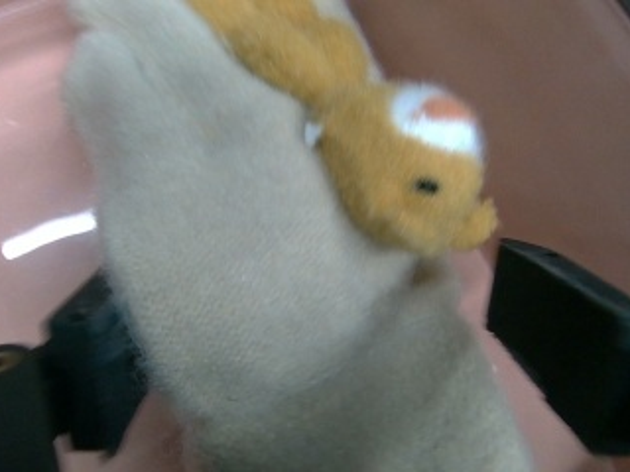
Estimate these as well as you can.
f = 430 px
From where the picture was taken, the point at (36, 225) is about 5.2 in away.
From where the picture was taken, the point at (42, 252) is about 5.1 in away.
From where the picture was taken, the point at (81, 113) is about 3.6 in away.
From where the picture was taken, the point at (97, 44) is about 3.6 in away.
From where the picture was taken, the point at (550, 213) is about 4.9 in away.
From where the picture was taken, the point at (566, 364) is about 3.0 in away.
